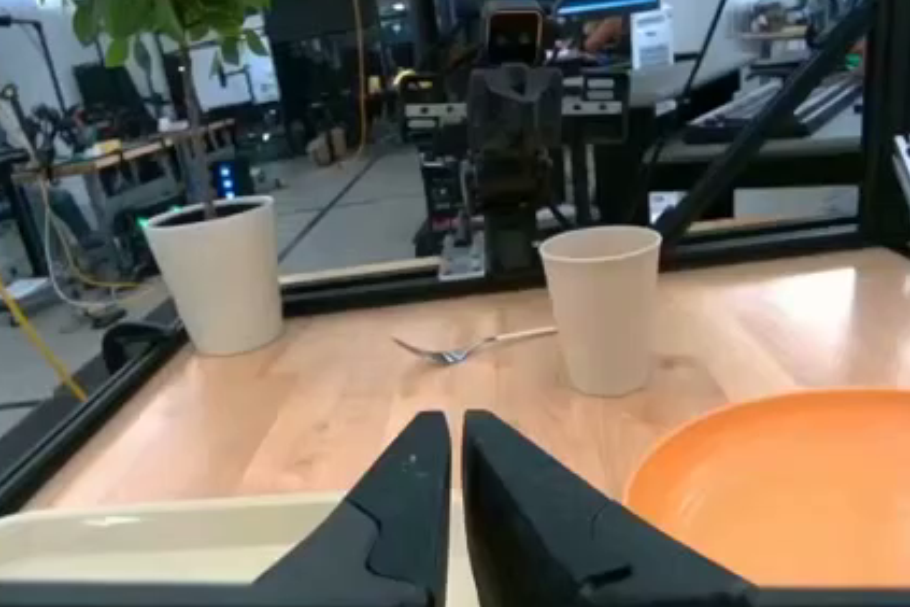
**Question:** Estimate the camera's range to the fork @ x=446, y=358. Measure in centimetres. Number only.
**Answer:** 62.8

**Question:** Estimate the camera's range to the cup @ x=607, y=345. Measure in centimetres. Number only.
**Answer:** 50.2

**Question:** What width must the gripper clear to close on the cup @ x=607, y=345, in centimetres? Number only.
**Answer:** 6.9

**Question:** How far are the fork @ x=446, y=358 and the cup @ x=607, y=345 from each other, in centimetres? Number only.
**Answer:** 16.5

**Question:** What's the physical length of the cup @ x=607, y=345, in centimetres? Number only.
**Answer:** 12.9

